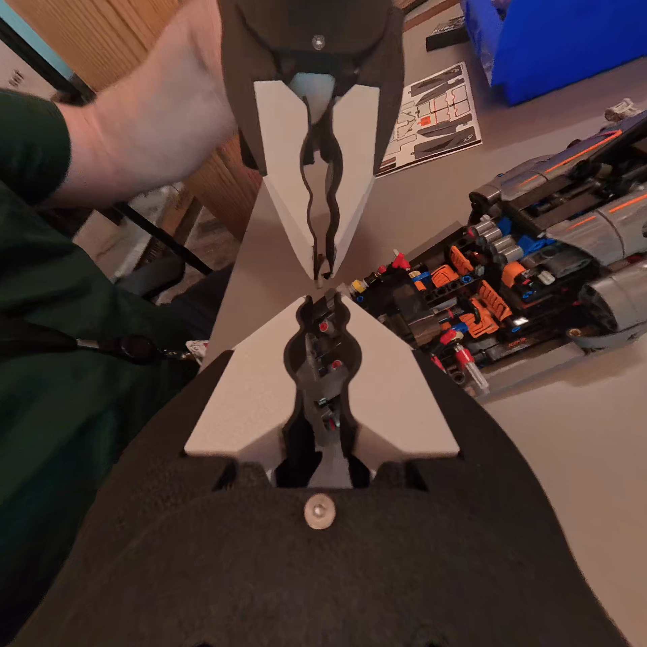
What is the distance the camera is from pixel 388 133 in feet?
0.491

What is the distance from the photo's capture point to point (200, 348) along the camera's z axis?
1.039ft

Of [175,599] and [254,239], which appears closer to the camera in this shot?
[175,599]

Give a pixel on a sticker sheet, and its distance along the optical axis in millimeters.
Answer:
[434,119], 299 millimeters

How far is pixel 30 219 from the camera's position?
0.254 meters

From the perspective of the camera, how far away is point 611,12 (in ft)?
0.645

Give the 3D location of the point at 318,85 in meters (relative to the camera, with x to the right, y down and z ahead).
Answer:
(-0.003, -0.133, 0.152)

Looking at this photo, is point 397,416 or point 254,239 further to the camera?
point 254,239

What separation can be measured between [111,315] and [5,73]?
1.698 ft

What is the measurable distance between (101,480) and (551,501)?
0.308 metres

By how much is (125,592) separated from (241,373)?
1.99 inches

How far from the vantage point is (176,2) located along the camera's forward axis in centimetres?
43.7

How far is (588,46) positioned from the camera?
0.215 metres

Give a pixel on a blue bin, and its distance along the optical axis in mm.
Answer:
(560, 45), 214 mm

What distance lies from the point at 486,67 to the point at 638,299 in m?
0.258

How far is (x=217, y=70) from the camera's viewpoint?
206 mm

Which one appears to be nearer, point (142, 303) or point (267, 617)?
point (267, 617)

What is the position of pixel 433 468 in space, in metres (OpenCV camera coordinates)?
(0.025, 0.032, 0.060)

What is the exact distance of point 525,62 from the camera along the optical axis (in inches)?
8.87
